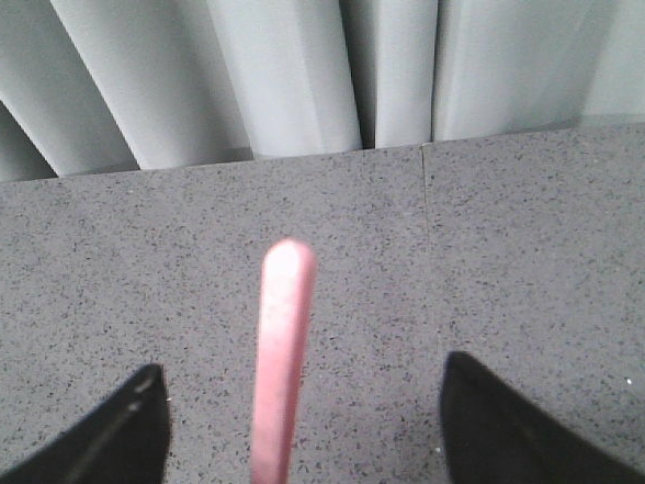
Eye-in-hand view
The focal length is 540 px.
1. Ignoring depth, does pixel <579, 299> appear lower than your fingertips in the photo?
no
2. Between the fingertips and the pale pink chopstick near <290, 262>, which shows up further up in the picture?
the pale pink chopstick near <290, 262>
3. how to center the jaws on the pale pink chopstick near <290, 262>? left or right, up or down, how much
4 millimetres to the left, 39 millimetres up
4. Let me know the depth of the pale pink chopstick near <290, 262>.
~84 millimetres
